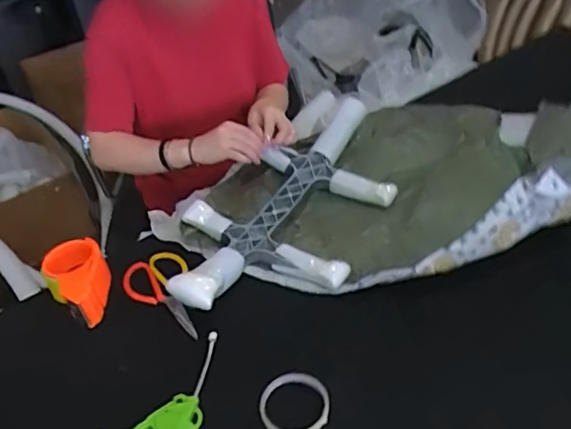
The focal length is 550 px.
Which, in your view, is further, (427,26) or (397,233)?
(427,26)

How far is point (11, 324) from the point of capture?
33.01 inches

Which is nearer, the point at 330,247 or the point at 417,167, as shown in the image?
the point at 330,247

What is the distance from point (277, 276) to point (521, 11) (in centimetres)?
197.3

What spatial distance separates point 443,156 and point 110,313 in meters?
0.636

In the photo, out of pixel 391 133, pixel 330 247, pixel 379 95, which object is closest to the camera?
pixel 330 247

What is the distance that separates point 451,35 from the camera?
1.679 meters

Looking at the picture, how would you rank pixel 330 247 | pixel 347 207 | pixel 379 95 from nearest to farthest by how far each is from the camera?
1. pixel 330 247
2. pixel 347 207
3. pixel 379 95

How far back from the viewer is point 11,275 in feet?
4.190

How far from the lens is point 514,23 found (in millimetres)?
2285

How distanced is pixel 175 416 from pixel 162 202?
2.058 feet

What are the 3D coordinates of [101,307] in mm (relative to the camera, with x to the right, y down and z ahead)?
(-269, 136, 804)

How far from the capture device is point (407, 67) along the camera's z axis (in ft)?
4.459

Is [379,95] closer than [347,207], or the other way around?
[347,207]

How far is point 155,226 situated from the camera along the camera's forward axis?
96.2 cm

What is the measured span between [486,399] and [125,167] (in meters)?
0.740

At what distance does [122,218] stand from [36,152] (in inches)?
30.34

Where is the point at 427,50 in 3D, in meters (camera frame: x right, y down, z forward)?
(0.434, -0.501, 1.675)

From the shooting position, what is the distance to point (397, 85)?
1372mm

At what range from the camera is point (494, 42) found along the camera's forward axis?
2.313m

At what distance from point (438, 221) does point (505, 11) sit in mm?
1712

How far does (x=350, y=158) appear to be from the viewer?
1.095m

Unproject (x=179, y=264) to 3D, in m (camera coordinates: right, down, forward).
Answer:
(-0.168, 0.079, 0.870)
